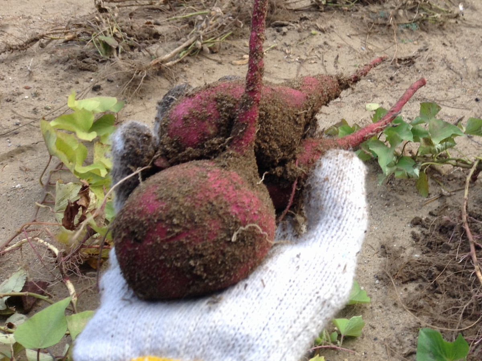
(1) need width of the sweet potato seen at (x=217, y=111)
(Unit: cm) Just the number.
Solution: 5.9
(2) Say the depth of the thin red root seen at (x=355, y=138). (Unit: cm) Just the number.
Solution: 44.5
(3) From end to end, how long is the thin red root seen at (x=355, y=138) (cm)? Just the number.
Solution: 10.1
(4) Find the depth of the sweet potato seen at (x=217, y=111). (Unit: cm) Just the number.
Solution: 39.5
